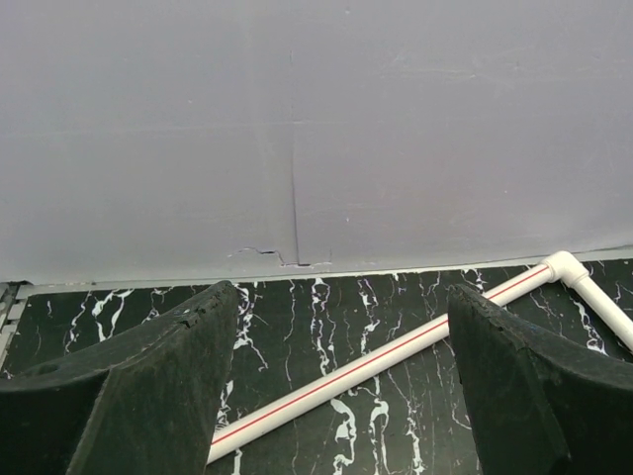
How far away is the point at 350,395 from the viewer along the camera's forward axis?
1.586 feet

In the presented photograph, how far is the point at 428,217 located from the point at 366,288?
0.125 m

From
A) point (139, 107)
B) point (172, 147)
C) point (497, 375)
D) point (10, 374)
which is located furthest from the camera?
point (10, 374)

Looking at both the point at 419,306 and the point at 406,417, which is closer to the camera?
the point at 406,417

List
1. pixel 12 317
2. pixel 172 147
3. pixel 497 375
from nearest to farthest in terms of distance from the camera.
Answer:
pixel 497 375 < pixel 172 147 < pixel 12 317

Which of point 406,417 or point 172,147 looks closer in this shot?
point 172,147

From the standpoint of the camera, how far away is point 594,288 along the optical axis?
52.5 cm

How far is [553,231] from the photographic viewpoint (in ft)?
1.849

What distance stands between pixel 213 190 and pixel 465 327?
1.292ft

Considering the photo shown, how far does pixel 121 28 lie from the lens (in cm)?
34.1

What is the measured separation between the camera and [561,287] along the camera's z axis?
0.558 metres

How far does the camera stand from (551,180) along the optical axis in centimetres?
49.2

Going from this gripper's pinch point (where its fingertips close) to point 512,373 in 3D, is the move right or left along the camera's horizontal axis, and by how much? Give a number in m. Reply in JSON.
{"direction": "right", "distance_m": 0.034}

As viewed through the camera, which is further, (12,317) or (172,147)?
(12,317)

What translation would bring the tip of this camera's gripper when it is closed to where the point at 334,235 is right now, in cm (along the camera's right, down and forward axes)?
(1.5, -2.2, 39.5)

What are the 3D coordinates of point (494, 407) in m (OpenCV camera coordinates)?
(0.044, 0.042, 0.101)

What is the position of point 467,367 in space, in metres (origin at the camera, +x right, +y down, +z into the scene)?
(0.045, 0.038, 0.123)

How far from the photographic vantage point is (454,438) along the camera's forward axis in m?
0.451

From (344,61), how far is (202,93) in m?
0.129

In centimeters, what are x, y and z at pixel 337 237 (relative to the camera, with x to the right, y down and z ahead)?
(2.8, 0.1, 54.9)

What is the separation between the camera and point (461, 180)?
48.3 cm

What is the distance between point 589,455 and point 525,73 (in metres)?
0.401

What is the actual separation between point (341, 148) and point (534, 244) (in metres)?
0.333

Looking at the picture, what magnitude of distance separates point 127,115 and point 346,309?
1.080 ft

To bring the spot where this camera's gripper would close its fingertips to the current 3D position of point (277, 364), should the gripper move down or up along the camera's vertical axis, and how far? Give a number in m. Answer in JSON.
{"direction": "down", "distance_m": 0.131}

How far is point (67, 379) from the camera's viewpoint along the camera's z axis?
68 mm

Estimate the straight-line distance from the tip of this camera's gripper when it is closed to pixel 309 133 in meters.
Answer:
0.301
